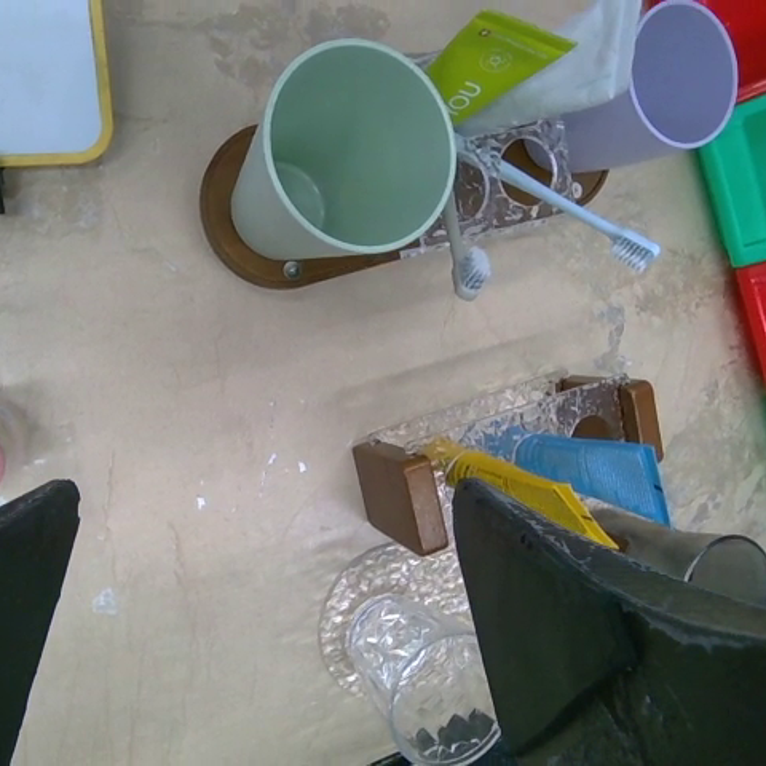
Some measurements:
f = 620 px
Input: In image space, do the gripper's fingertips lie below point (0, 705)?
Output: No
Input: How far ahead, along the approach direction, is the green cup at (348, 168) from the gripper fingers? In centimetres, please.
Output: ~23.9cm
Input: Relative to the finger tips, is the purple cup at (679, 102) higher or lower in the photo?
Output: Higher
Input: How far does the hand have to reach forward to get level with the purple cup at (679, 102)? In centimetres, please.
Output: ~29.4cm
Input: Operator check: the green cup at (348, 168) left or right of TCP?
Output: Right
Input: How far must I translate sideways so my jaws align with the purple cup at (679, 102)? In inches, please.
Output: Right: 9.4in
